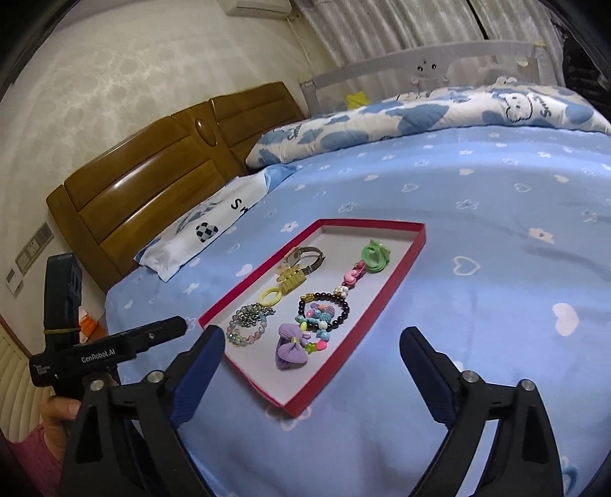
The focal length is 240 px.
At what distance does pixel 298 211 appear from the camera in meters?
0.569

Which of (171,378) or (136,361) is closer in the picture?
(171,378)

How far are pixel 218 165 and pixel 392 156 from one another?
0.869m

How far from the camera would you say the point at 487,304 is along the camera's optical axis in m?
0.183

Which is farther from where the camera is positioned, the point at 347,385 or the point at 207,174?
the point at 207,174

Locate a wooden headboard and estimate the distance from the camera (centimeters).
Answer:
(152, 190), 83.9 centimeters

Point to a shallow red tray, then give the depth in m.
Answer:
[404, 263], 0.258 m

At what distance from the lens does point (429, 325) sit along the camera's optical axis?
7.81 inches

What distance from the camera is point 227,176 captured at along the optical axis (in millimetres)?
1121

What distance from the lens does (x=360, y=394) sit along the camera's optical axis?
0.562ft

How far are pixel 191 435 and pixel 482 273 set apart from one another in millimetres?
370

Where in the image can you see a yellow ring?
(271, 296)

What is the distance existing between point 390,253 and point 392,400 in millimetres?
200

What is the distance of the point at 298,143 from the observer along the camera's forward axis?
3.481 feet

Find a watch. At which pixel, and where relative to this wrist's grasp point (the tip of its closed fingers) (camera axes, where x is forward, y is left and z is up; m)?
(305, 256), offset (0.263, 0.008, 0.046)

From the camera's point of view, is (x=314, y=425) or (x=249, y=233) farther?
(x=249, y=233)

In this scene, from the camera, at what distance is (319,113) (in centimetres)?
156.2

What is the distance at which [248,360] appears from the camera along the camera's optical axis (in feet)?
0.815

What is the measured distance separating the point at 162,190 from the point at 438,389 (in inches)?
44.78

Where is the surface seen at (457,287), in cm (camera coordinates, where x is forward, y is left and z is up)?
(21.7, -16.0, -2.7)

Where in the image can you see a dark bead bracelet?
(344, 316)

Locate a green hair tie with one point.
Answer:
(376,256)

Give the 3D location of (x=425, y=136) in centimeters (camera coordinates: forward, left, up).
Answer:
(69.3, -42.5, 46.0)
